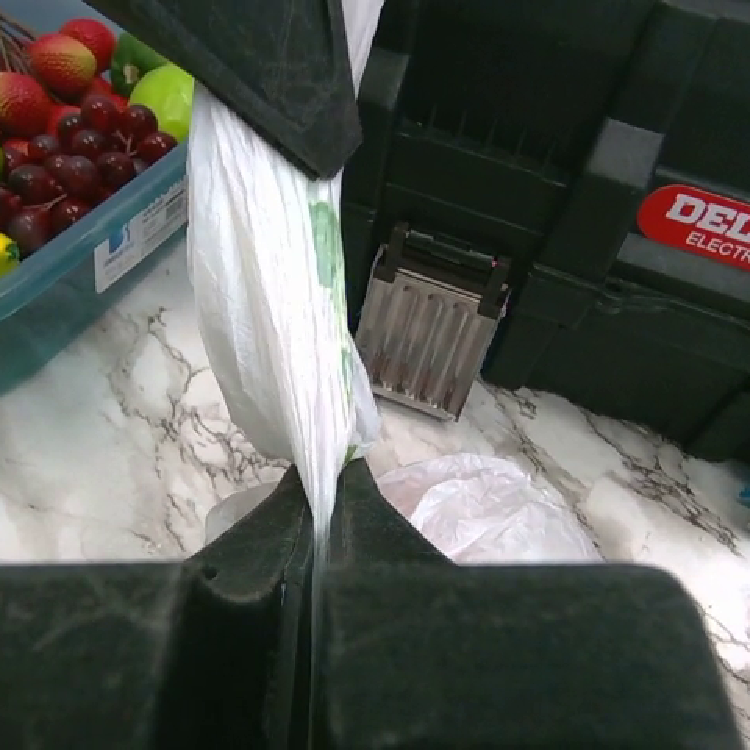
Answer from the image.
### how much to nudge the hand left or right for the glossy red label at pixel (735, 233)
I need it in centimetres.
15.6 cm right.

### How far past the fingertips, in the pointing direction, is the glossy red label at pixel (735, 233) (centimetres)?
Around 11.7 cm to go.

